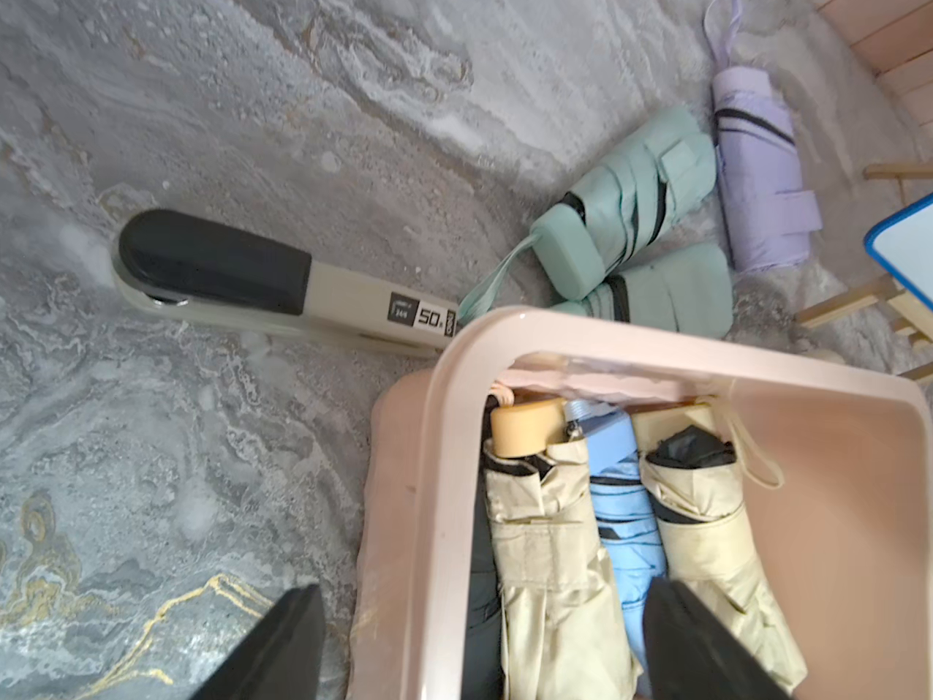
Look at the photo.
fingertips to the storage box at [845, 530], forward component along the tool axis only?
Approx. 139 millimetres.
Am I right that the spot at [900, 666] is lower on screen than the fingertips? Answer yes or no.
Yes.
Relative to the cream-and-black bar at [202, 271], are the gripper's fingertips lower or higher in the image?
The gripper's fingertips are lower in the image.
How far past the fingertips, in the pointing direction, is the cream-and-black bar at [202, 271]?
Approximately 105 millimetres.
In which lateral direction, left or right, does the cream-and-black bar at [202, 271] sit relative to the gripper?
My answer: left.
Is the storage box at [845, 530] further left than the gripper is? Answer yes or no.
No
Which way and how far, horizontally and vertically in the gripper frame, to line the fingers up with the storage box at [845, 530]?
Shift 208 millimetres to the right and 139 millimetres down.
